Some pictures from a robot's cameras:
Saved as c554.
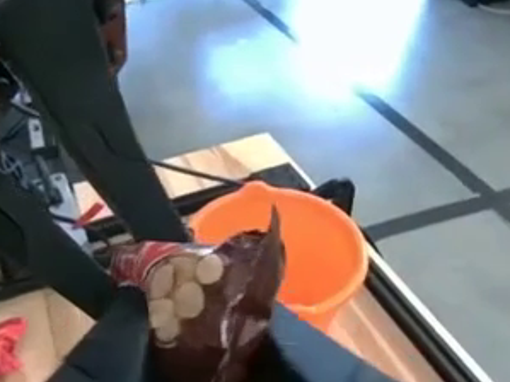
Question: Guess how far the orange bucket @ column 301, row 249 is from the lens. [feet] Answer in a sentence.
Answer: The orange bucket @ column 301, row 249 sits about 1.9ft away.

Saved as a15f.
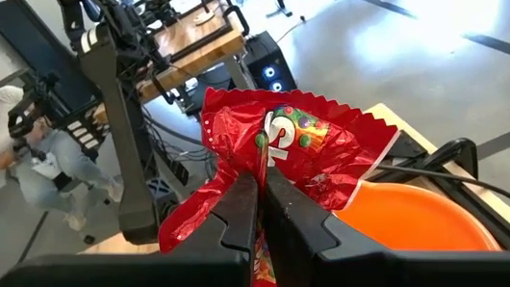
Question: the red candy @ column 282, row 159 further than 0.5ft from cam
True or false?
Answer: false

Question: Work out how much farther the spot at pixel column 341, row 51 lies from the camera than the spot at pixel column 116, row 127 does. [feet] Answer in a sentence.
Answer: It's 7.4ft farther away.

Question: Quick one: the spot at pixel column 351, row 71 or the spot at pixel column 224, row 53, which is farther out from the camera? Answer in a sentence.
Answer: My answer is the spot at pixel column 351, row 71.

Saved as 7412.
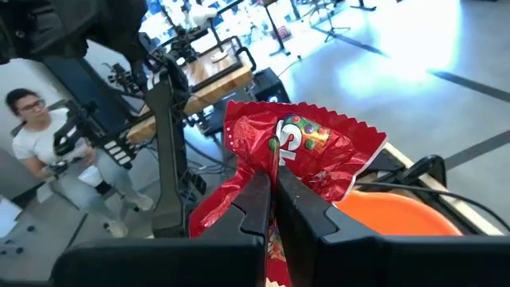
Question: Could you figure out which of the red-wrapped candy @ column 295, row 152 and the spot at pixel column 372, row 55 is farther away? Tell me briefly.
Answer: The spot at pixel column 372, row 55.

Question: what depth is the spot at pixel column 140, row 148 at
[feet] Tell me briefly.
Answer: 5.3ft from the camera.

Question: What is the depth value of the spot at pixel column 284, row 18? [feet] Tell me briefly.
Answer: About 13.7ft from the camera.

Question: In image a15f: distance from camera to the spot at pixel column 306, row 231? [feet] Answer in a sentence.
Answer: The depth is 0.2ft.

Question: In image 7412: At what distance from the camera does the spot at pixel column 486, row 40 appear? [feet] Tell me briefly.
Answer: Estimated at 6.7ft.

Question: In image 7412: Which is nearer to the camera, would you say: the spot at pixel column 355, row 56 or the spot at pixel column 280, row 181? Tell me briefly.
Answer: Going with the spot at pixel column 280, row 181.

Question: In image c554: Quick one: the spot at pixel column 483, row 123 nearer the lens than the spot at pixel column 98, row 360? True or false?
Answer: false

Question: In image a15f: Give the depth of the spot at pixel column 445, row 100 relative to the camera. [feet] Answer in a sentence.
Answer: I'd estimate 5.6ft.

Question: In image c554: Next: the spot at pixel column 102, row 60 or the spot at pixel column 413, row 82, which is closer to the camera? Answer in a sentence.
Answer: The spot at pixel column 102, row 60 is closer to the camera.

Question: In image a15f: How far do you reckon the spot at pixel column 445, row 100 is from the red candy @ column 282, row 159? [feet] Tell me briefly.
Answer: Close to 6.3ft.

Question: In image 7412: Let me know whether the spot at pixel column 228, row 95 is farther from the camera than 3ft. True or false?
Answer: true

